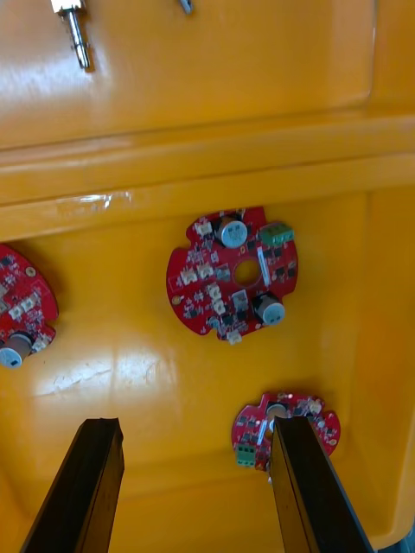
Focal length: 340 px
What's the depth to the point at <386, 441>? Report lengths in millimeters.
about 249mm
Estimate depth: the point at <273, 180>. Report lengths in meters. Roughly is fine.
about 0.15m
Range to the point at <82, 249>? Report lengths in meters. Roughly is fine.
about 0.21m
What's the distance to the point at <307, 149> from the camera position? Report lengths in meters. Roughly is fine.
about 0.14m
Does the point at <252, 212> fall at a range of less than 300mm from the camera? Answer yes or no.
yes
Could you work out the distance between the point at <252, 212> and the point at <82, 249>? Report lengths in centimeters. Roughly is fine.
about 11cm
